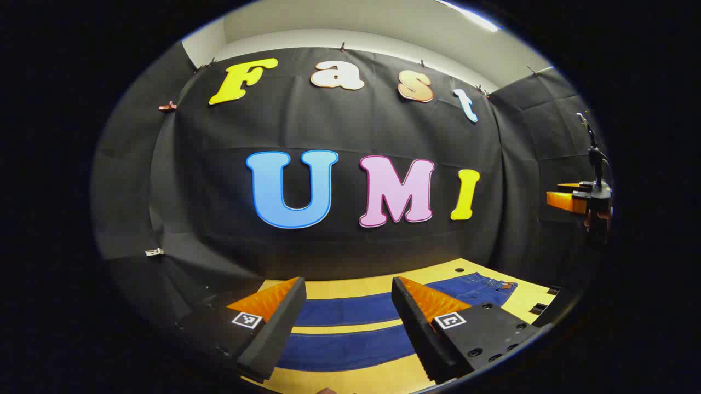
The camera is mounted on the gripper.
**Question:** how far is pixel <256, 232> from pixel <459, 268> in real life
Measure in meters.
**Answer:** Straight line: 0.989 meters.

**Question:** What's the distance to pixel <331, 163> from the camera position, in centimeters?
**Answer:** That's 64.4 centimeters.

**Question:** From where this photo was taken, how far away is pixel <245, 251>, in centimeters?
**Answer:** Somewhere near 58.8 centimeters.

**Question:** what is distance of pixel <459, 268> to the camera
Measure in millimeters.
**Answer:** The camera is 765 millimeters from pixel <459, 268>.

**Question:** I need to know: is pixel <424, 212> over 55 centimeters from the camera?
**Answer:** Yes

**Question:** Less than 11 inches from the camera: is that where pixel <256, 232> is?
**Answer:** No

